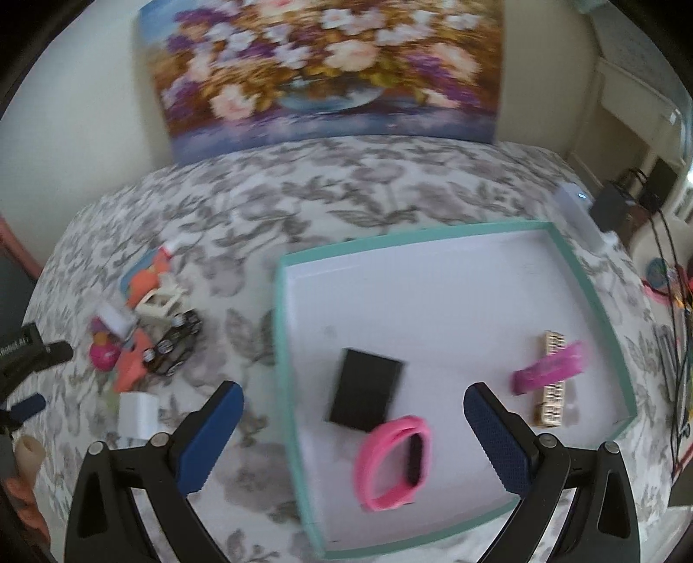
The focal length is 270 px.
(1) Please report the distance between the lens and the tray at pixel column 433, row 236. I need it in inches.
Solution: Around 8.9 in
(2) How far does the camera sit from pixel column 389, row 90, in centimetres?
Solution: Around 30.6 cm
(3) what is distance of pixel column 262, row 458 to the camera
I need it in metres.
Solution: Around 0.166 m
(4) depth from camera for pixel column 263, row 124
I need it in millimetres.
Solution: Around 350 mm
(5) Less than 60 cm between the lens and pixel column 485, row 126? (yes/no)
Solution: Yes
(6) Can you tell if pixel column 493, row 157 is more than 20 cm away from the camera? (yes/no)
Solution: Yes
